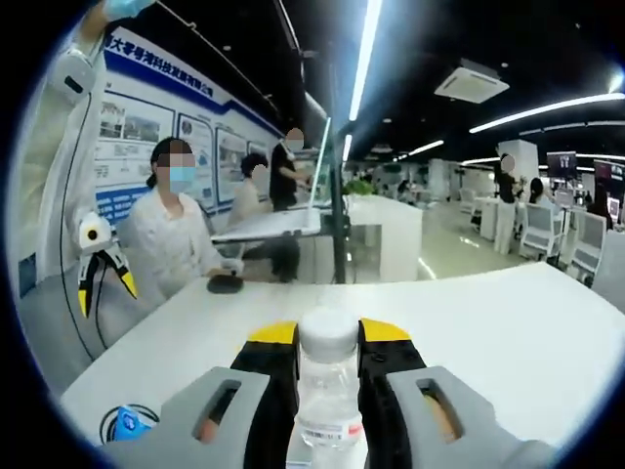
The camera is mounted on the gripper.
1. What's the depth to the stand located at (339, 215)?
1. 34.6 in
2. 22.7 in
2.
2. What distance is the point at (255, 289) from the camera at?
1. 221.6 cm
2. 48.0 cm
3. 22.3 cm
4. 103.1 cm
2.
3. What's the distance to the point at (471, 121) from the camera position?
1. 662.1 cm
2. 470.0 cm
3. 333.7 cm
3.
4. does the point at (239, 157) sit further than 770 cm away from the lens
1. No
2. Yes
1.
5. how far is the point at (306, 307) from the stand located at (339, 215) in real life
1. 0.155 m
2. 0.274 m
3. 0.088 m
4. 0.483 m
2.
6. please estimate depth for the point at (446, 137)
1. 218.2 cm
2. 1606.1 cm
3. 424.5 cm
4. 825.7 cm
3.
